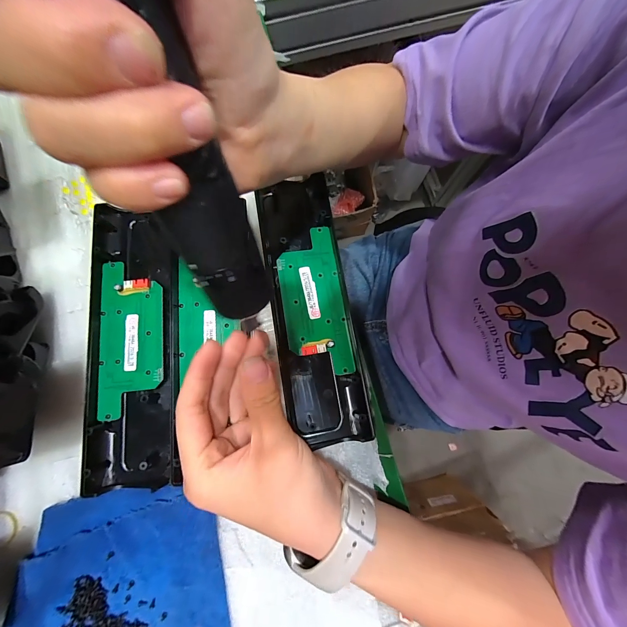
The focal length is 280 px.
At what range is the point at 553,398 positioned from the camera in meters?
0.210

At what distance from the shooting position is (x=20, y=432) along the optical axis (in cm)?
18.0

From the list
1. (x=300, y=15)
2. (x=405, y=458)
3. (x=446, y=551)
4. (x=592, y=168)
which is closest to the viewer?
(x=592, y=168)

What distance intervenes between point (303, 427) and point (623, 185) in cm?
26.0

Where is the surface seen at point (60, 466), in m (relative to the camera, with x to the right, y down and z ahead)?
(-0.213, 0.129, 0.237)

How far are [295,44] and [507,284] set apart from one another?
0.433m

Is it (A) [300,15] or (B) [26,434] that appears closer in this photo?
(B) [26,434]

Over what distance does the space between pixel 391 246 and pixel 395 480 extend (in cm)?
32.2

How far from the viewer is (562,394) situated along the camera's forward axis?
206mm

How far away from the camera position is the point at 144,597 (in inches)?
8.51

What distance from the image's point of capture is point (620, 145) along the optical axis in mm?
156

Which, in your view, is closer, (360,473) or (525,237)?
(525,237)

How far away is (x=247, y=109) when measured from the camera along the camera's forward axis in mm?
109

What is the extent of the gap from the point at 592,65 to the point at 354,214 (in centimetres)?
77.4

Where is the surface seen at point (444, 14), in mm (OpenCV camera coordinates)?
(189, -432, 405)

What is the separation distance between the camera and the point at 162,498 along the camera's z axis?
228mm

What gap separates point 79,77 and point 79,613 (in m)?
0.341

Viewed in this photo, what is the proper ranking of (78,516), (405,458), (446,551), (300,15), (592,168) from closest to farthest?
(592,168) < (446,551) < (78,516) < (300,15) < (405,458)

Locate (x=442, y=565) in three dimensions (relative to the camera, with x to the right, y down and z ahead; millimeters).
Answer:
(84, 164, 182)

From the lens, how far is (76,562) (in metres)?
0.217

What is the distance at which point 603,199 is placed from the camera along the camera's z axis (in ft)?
0.536

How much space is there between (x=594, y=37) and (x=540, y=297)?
0.493ft

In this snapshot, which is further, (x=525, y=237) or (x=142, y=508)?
(x=142, y=508)
